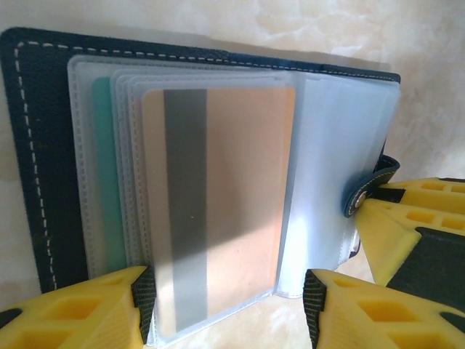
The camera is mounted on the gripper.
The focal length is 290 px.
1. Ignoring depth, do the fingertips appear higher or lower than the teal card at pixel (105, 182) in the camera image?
In the camera image, the fingertips appear lower than the teal card at pixel (105, 182).
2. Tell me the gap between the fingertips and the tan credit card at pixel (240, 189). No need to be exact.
I'd put it at 3 centimetres.
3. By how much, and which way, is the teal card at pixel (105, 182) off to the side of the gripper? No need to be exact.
Close to 4 centimetres left.
